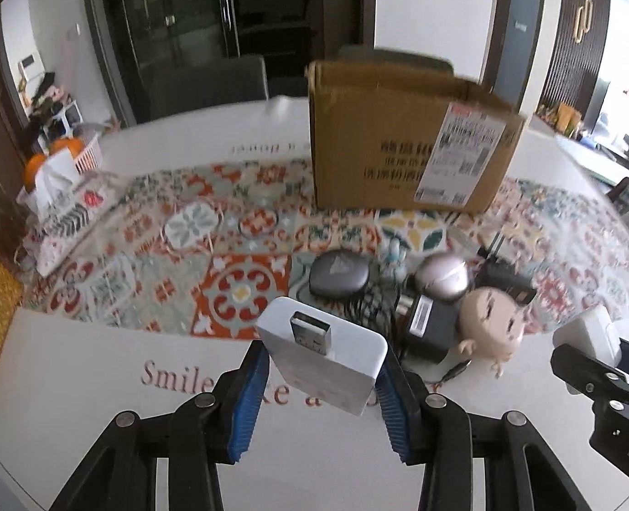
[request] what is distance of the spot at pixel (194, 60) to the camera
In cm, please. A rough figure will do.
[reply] 127 cm
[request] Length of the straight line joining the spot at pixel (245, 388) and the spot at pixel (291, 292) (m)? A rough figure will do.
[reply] 0.20 m
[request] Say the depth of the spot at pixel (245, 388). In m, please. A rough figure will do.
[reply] 0.08 m
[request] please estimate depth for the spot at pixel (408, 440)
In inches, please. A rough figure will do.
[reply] 2 in
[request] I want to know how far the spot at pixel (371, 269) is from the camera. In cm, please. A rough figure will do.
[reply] 29 cm
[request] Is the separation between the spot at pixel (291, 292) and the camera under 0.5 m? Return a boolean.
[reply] True
